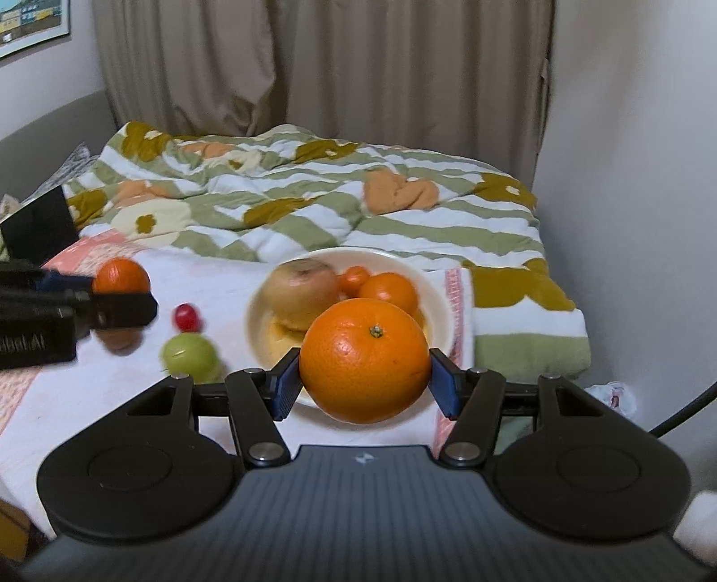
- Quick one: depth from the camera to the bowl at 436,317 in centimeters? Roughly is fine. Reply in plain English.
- The camera is separated from the bowl at 436,317 by 32 cm.
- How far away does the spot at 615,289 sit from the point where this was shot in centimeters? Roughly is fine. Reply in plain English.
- The photo places the spot at 615,289 at a depth of 61 cm.
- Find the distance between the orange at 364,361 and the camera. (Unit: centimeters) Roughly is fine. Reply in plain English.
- The orange at 364,361 has a depth from the camera of 11 cm.
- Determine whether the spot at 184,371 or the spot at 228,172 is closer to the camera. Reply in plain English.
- Of the spot at 228,172 and the spot at 184,371, the one nearer the lens is the spot at 184,371.
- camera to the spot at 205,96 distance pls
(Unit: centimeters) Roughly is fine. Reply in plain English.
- Seen from the camera, the spot at 205,96 lies at a depth of 121 cm.
